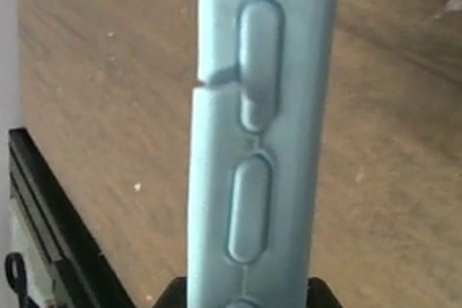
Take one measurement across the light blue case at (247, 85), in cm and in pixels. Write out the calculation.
Actual span ≈ 1.1 cm
Endpoints: (198, 84), (324, 89)
Span in pixels = √((324 − 198)² + (89 − 84)²) = 126 px
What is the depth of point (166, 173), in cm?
27.8
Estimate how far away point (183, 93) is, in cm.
25.5
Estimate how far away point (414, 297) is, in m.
0.151
